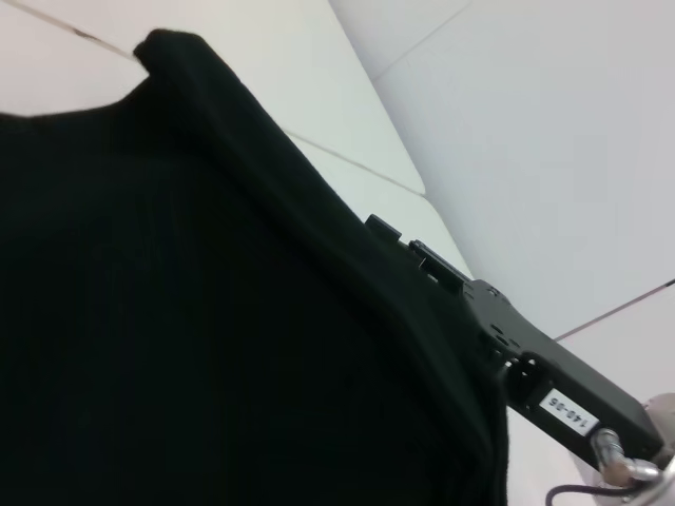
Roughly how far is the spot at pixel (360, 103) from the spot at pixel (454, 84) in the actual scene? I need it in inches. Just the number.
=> 4.1
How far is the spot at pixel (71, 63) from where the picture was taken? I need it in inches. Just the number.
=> 11.3
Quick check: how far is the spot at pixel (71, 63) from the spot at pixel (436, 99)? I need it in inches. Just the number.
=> 17.9
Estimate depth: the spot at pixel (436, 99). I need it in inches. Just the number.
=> 26.6
